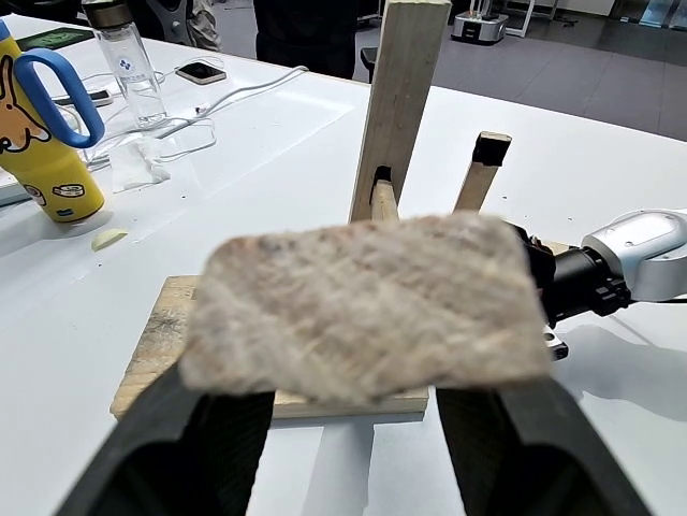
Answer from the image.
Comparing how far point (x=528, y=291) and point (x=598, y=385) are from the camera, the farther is point (x=598, y=385).
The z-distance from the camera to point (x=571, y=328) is 315mm.
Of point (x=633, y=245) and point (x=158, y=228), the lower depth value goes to point (x=633, y=245).
